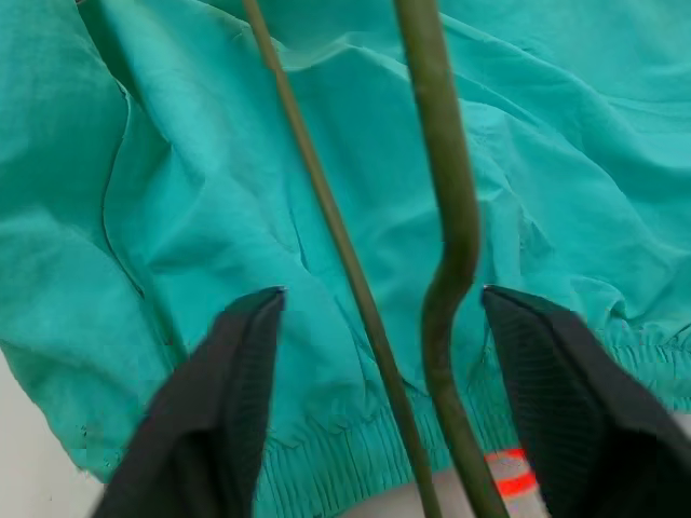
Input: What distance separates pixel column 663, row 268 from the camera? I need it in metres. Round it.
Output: Somewhere near 0.16 metres.
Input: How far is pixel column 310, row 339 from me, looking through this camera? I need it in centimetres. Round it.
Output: Roughly 13 centimetres from the viewpoint.
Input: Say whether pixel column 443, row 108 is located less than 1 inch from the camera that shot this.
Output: No
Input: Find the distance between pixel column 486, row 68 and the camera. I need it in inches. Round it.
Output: Roughly 7 inches from the viewpoint.
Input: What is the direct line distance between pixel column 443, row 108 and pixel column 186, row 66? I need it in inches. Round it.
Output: Approximately 5 inches.
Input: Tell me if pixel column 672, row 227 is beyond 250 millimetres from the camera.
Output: No
